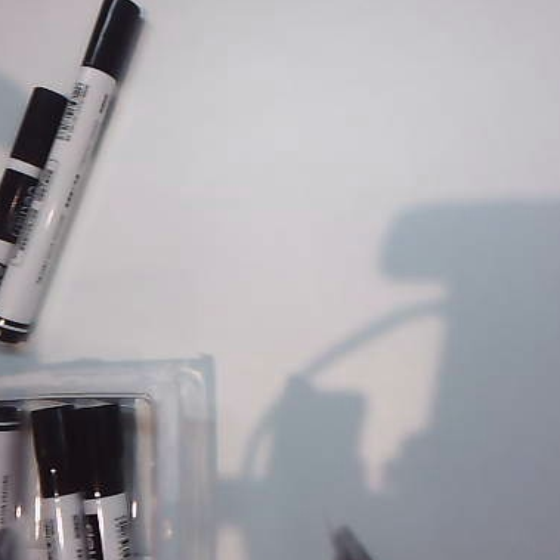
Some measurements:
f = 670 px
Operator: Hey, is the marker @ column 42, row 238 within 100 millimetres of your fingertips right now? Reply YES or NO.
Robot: NO
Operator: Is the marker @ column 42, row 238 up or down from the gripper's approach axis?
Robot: down
